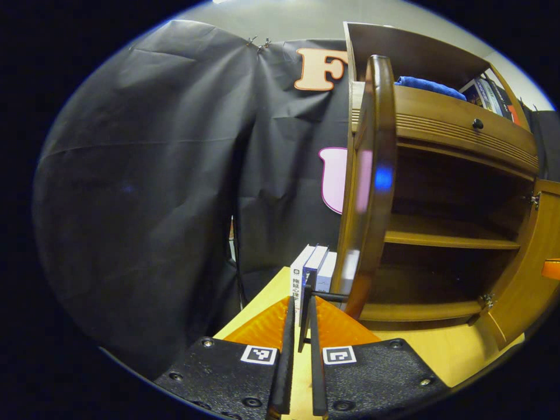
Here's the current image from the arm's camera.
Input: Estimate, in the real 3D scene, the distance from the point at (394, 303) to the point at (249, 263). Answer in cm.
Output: 58.3 centimeters
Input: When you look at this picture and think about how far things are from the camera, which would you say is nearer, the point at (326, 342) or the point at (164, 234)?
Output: The point at (326, 342)
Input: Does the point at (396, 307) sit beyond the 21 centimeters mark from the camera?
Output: Yes
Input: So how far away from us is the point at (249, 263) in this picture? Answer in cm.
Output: 76.3 centimeters
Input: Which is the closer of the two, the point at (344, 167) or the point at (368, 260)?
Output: The point at (368, 260)
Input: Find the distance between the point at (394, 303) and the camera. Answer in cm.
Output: 41.6 centimeters
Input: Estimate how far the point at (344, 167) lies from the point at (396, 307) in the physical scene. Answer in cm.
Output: 57.7 centimeters
